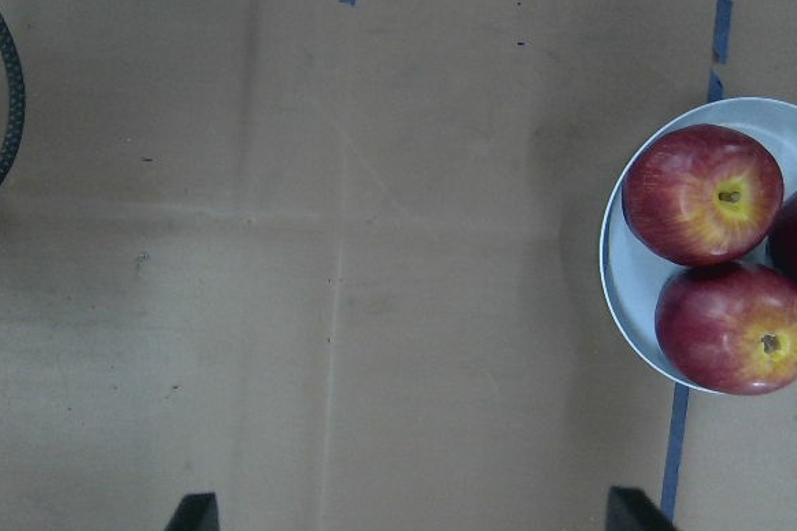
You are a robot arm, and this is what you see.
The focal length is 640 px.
### Where in the image can you see a plate?
(618,289)

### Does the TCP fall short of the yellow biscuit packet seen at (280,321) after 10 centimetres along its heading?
No yellow biscuit packet visible.

